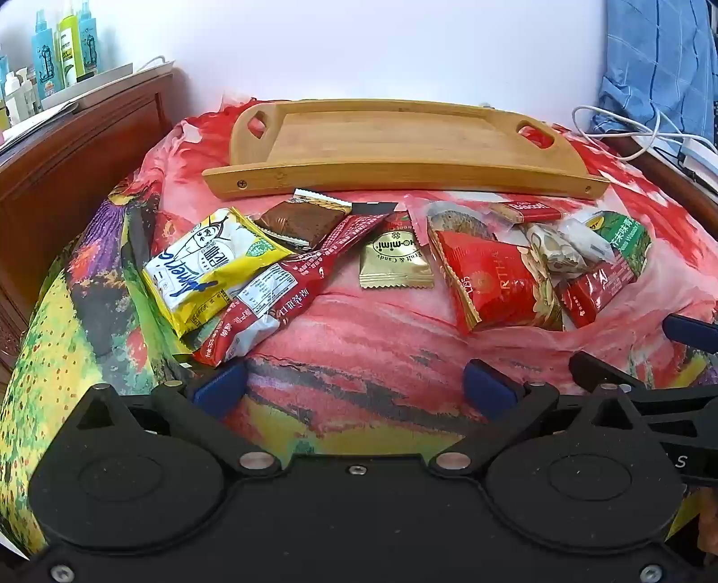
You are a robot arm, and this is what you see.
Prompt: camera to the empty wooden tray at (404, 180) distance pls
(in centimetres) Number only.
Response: 25

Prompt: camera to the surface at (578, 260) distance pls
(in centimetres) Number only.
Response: 17

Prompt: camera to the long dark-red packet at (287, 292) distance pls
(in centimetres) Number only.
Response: 16

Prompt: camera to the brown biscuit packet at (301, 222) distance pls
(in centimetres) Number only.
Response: 20

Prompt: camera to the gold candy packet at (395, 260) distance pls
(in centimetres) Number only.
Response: 19

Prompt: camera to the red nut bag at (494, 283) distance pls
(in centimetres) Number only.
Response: 14

